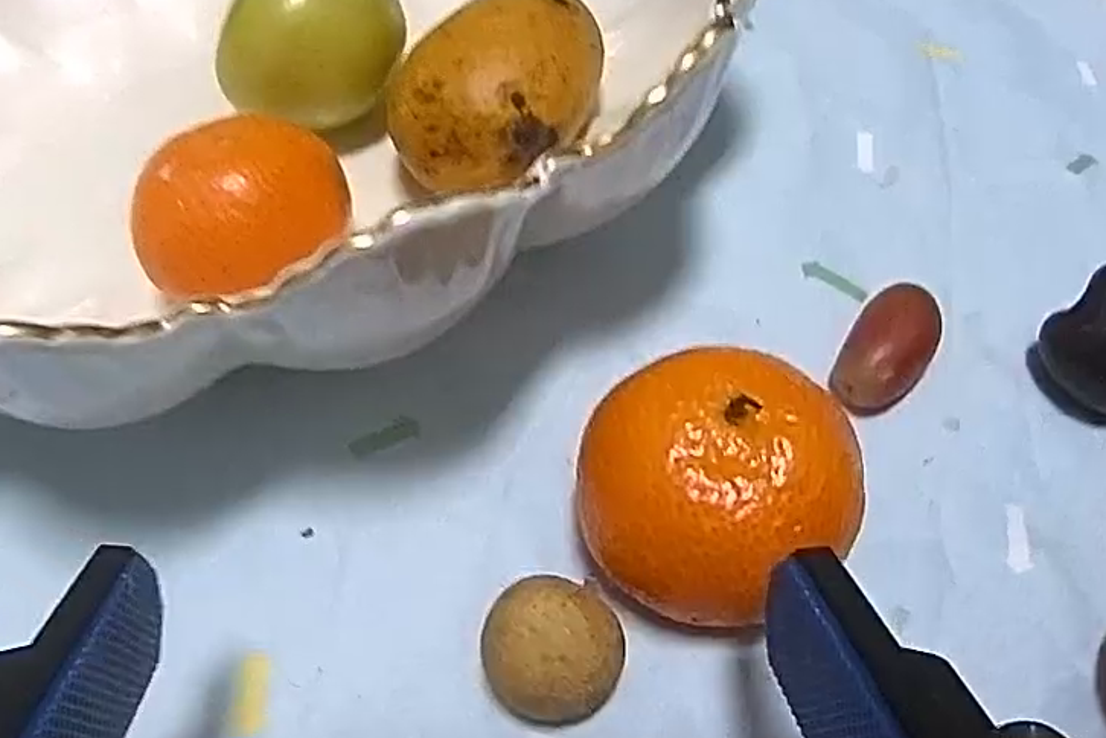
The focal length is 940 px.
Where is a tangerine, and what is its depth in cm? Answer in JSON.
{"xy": [721, 459], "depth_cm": 13.0}
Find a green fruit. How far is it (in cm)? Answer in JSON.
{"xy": [316, 19], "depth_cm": 20.8}
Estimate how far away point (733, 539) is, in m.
0.13
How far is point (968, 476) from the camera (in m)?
0.16
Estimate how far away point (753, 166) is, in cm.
22.2
